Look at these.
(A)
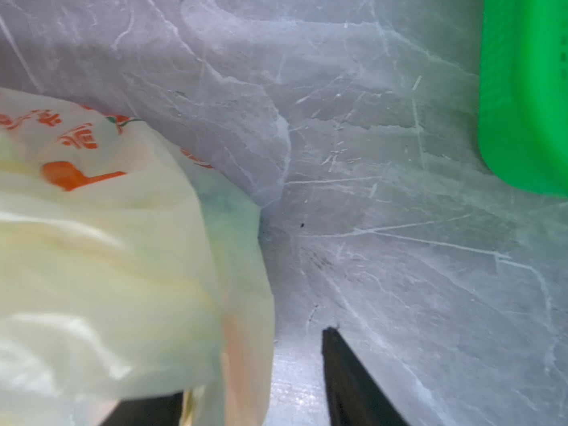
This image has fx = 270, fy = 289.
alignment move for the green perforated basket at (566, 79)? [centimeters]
11.8 cm right, then 7.6 cm up

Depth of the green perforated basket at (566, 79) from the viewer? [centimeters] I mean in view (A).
10.1 cm

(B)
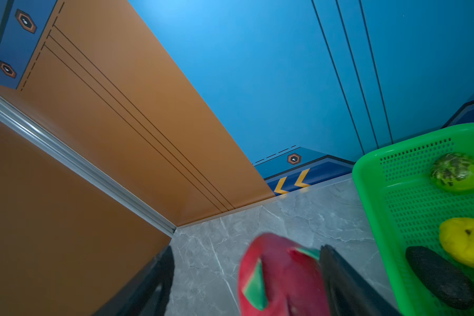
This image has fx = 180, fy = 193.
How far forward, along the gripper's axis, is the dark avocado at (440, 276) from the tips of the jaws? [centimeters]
9.7 cm

